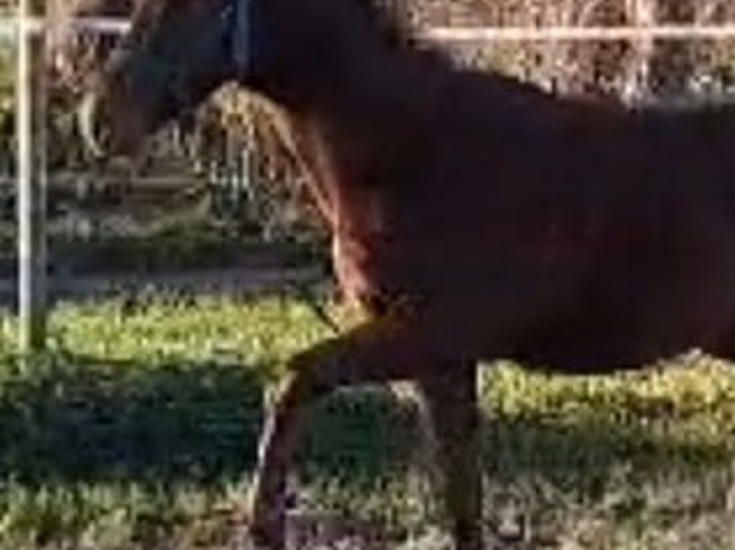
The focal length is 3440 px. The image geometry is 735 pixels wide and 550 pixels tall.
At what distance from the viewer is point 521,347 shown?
6972 millimetres

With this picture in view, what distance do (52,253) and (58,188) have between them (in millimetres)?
696

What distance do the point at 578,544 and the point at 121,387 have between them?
6.85ft

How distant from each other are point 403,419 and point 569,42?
565cm

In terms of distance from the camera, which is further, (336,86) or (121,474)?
(121,474)

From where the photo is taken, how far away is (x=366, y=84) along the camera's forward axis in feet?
21.8

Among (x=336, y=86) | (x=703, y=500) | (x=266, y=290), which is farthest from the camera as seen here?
(x=266, y=290)

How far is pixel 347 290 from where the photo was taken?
6.89 meters

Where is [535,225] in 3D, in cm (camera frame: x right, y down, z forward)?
(33, -10, 687)

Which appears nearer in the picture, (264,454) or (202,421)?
(264,454)

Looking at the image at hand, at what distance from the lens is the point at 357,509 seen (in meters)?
8.79

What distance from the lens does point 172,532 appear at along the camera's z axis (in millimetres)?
8534

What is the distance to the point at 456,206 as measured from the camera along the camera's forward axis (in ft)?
22.2

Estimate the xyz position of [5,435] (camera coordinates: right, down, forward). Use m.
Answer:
(-1.00, 0.45, 9.60)

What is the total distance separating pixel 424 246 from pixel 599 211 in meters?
0.43

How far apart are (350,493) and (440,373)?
86.3 inches

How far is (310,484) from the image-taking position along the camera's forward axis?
912 centimetres

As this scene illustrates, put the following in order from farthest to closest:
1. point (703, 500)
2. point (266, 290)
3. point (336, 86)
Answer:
point (266, 290), point (703, 500), point (336, 86)

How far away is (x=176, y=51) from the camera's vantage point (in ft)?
21.1

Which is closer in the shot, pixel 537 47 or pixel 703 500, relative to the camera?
pixel 703 500

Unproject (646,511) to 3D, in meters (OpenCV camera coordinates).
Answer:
(0.71, 0.60, 8.70)

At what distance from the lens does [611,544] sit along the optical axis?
8.19 m

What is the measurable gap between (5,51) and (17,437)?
286 inches
